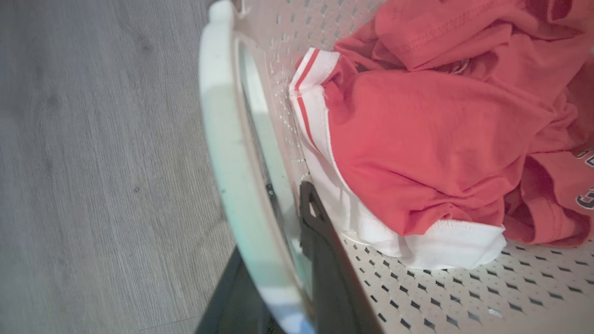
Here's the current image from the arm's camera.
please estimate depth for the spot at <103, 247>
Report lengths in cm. 37.9
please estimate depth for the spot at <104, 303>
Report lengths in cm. 37.4
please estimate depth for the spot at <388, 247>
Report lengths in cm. 17.3
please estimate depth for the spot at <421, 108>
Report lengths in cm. 14.5
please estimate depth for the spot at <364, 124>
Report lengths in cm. 14.4
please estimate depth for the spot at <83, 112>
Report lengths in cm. 39.3
